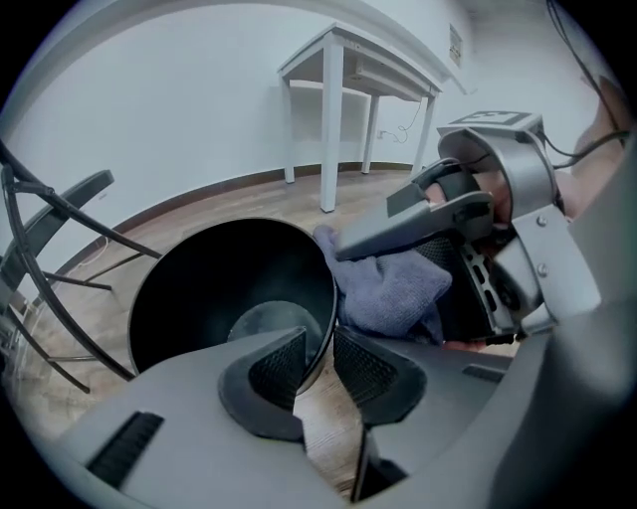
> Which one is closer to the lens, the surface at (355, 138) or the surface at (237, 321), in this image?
The surface at (237, 321)
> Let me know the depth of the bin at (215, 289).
16.3 centimeters
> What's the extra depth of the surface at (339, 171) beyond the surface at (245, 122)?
54.7 centimeters
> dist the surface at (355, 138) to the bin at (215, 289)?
149.3 centimeters
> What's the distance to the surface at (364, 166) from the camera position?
125.8 centimeters
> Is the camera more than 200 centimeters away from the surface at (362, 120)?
No
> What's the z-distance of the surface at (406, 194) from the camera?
7.9 centimeters
